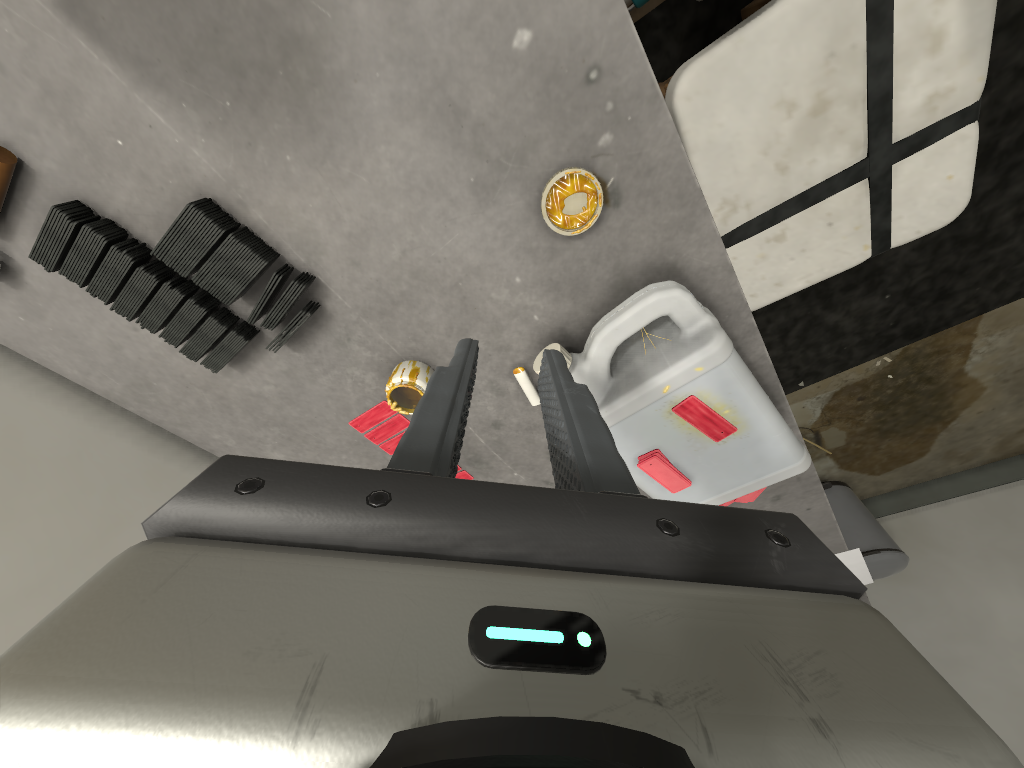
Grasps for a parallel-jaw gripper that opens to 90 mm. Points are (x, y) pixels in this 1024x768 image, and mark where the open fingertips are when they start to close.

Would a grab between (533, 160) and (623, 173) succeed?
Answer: No

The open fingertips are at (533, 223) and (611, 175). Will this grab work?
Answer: Yes

